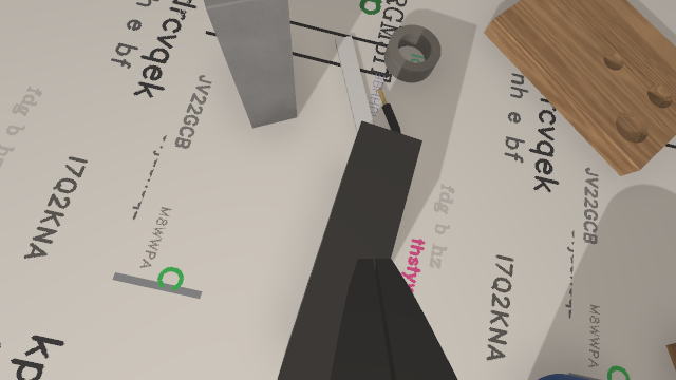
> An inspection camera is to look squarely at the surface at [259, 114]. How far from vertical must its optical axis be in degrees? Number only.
90
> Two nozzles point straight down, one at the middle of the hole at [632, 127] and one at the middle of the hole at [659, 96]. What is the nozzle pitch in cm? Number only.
5
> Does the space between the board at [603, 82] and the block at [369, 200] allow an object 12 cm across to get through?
Yep
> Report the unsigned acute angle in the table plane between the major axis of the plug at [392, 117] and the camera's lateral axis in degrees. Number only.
70
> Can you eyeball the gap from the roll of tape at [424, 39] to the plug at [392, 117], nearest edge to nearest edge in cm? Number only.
2
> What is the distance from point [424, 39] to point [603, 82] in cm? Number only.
18
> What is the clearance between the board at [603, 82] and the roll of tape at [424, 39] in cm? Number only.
6
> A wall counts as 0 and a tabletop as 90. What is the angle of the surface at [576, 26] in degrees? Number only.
90
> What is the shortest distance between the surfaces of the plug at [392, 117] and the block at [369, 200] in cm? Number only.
4
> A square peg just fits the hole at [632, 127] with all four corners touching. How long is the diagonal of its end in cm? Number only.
3
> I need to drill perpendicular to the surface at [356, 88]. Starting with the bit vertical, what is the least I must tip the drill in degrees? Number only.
0
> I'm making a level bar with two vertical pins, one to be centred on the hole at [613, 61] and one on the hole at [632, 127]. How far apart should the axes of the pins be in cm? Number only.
7
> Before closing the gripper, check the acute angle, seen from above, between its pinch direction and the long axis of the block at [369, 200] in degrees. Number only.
72
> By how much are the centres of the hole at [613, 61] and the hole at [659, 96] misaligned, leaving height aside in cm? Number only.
5
